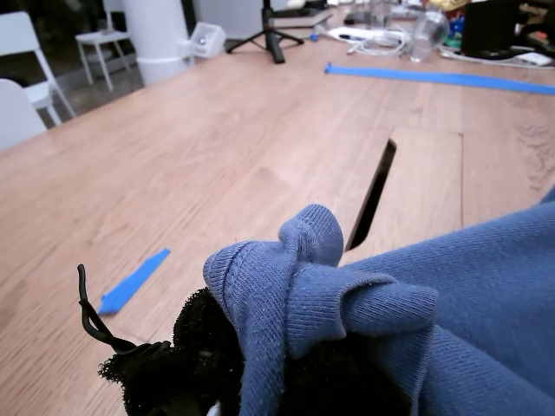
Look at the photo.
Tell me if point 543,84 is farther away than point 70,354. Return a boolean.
true

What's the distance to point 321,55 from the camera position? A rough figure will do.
I'd say 29 inches.

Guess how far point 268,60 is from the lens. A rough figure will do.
About 29 inches from the camera.

